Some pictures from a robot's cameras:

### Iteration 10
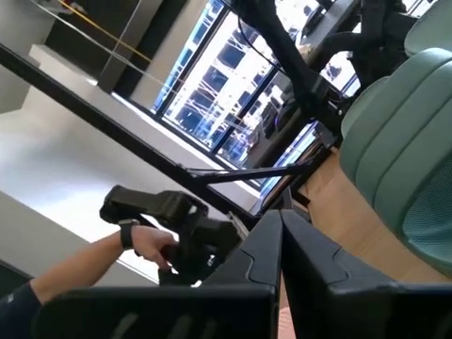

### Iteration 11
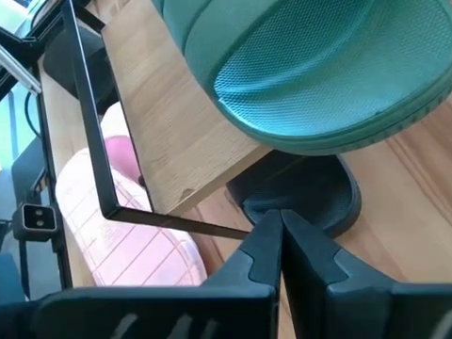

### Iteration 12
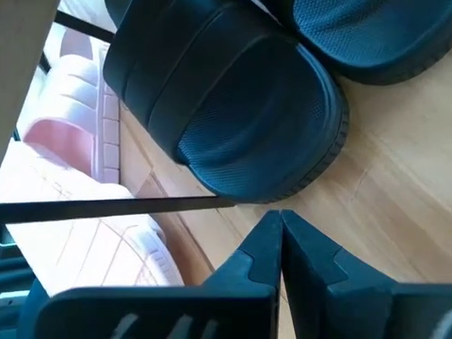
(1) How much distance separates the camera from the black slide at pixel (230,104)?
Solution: 0.16 meters
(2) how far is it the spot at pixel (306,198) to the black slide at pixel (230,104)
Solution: 0.07 meters
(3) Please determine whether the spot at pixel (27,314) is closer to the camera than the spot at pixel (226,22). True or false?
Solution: False
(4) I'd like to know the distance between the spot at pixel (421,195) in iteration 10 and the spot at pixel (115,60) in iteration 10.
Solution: 3.69 meters
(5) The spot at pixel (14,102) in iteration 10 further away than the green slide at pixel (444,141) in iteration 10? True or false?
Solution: True
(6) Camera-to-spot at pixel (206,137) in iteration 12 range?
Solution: 0.18 meters
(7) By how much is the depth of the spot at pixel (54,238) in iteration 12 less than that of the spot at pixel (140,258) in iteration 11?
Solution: 0.05 meters
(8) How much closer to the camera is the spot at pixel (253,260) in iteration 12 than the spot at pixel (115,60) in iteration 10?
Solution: 3.34 meters
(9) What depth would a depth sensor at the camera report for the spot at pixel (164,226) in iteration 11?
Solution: 0.18 meters
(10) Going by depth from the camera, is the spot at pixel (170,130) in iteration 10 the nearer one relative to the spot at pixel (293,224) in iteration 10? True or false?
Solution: False
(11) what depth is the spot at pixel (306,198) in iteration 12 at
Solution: 0.17 meters
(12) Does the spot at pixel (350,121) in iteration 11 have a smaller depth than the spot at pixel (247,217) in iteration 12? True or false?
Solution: True
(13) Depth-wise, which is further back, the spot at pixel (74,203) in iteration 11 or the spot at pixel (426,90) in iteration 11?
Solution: The spot at pixel (74,203) in iteration 11
